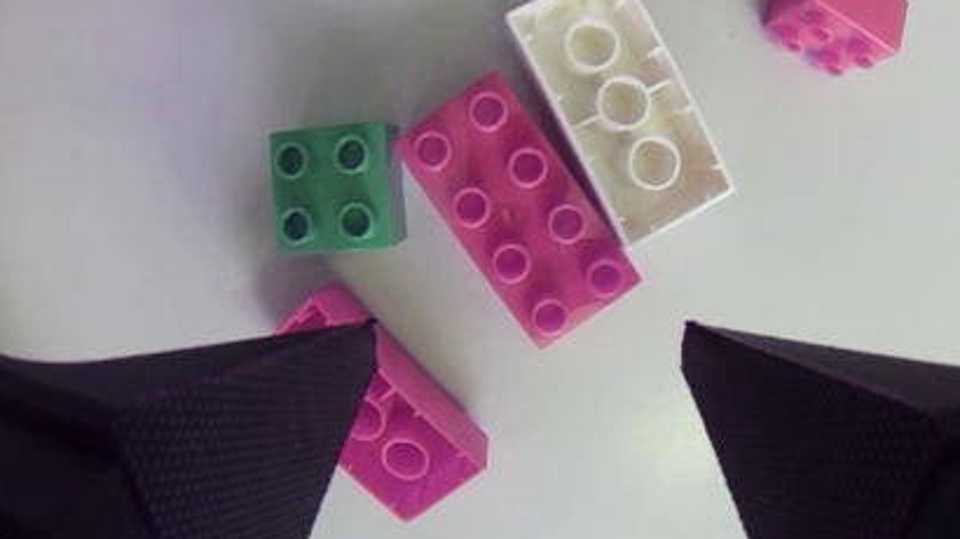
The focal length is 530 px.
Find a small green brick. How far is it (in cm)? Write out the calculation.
Pixel: (336, 174)
Opposite edges: (332, 127), (341, 249)
Size in the image = √((341 − 332)² + (249 − 127)²) = 122 px
True size ≈ 3.0 cm
Depth = focal length × true size ÷ size in the image = 530 × 3.0 ÷ 122 = 13.0 cm
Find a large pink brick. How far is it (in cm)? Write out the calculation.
Pixel: (497, 181)
Opposite edges: (443, 108), (591, 313)
Size in the image = √((591 − 443)² + (313 − 108)²) = 253 px
True size ≈ 6.1 cm
Depth = focal length × true size ÷ size in the image = 530 × 6.1 ÷ 253 = 12.8 cm
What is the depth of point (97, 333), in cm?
14.0
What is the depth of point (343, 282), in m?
0.14
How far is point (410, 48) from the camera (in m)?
0.14
